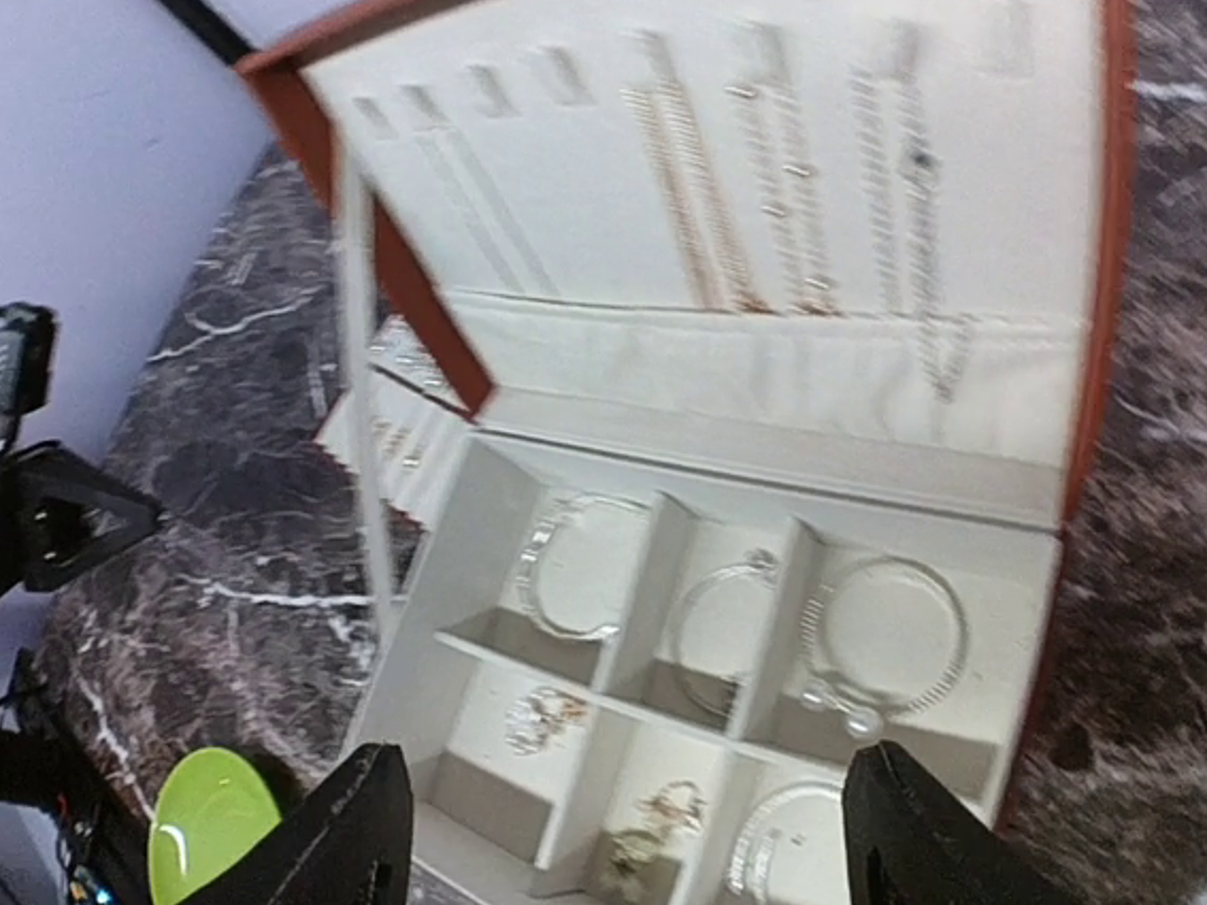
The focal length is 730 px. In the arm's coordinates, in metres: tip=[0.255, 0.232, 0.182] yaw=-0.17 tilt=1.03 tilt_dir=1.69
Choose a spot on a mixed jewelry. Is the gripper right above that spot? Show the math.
Mixed jewelry: pixel (865, 705)
Going straight down, the gripper lands at: (821, 781)
Error right in the picture ≈ 0.012 m
Error up in the picture ≈ 0.025 m
Picture right, in the arm's axes = (cos(yaw), sin(yaw)) = (cos(-0.17), sin(-0.17)) = (0.986, -0.169)
Picture up, in the arm's axes = (-sin(yaw), cos(yaw)) = (0.169, 0.986)
Move = error right · picture right + error up · picture up = 0.012 · (0.986, -0.169) + 0.025 · (0.169, 0.986) = (0.016, 0.023) m
Target = tip + move = (0.255, 0.232) + (0.016, 0.023) = (0.271, 0.255) m
Distance to move = √(0.016² + 0.023²) = 0.028 m
Lined up (within 0.02 m)? 0.028 ≥ 0.02, so no
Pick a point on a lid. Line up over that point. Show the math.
Lid: pixel (752, 188)
Going straight down, the gripper lands at: (821, 781)
Error right in the picture ≈ 0.021 m, after correcting for the viewing angle (in raw pixels, the point is left of the landing spot)
Error up in the picture ≈ 0.131 m
Picture right, in the arm's axes = (cos(yaw), sin(yaw)) = (cos(-0.17), sin(-0.17)) = (0.986, -0.169)
Picture up, in the arm's axes = (-sin(yaw), cos(yaw)) = (0.169, 0.986)
Move = error right · picture right + error up · picture up = 0.021 · (0.986, -0.169) + 0.131 · (0.169, 0.986) = (0.043, 0.126) m
Target = tip + move = (0.255, 0.232) + (0.043, 0.126) = (0.298, 0.358) m
Distance to move = √(0.043² + 0.126²) = 0.133 m
Lined up before moving (within 0.02 m)? 0.133 ≥ 0.02, so no
